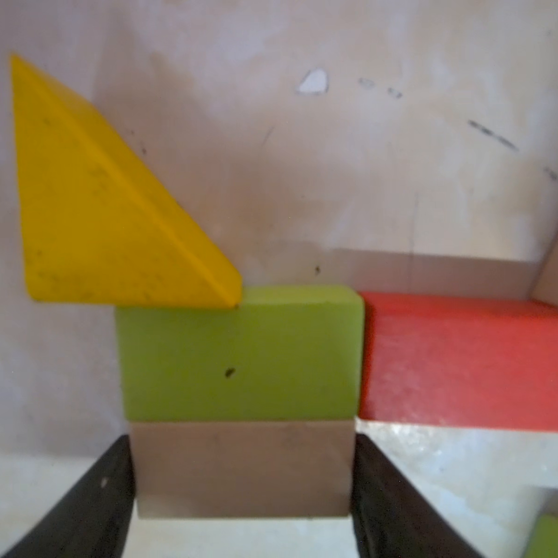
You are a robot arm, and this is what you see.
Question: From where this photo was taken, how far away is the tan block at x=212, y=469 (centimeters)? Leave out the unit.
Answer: 8.4

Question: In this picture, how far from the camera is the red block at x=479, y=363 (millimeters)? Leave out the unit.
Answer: 76

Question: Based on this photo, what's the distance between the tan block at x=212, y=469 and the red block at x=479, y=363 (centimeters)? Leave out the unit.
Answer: 7.2

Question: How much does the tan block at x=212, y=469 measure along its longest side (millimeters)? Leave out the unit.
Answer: 58

